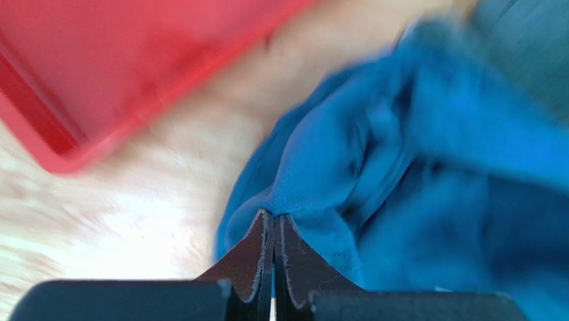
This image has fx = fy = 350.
Report the depth value at point (186, 227). Give it in cm. Format: JSON Answer: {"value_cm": 34.2}
How far is point (419, 11) to point (220, 87), in cm? Format: JSON Answer: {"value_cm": 26.0}
is point (100, 222) behind point (419, 11) depth-wise
Format: JSON Answer: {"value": false}
Is point (213, 46) at less than 68 centimetres from the camera? Format: JSON Answer: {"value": true}
Tell me the distance from the viewpoint to point (220, 87). Give it in cm. Format: JSON Answer: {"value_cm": 36.6}
Estimate the distance from the camera to point (434, 296). Give it in cm. Format: JSON Answer: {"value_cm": 3.2}
If you stretched a string from point (213, 46) straight to point (434, 296), how long would it be, in cm? Format: JSON Answer: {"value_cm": 36.9}
How far off is point (100, 222) from point (186, 227), in cm? Format: JSON Answer: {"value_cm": 7.9}
